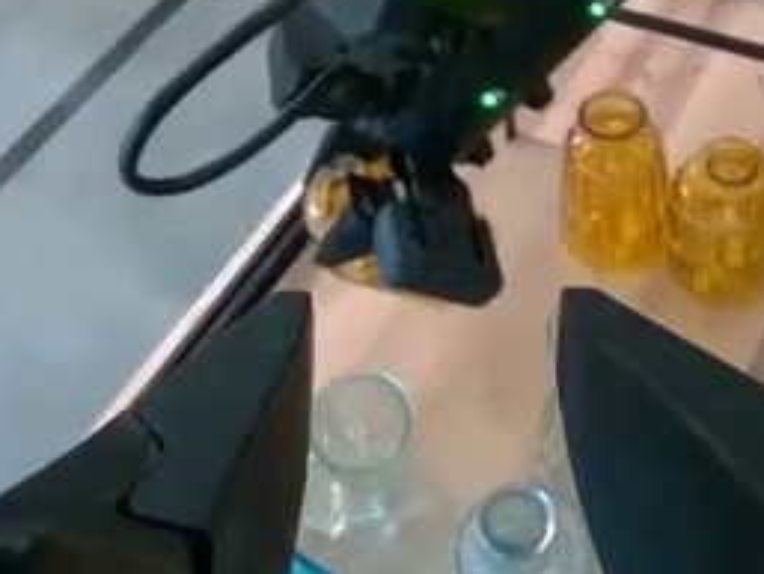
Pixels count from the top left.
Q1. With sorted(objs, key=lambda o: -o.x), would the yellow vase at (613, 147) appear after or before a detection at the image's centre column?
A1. before

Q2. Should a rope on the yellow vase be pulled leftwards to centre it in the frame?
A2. yes

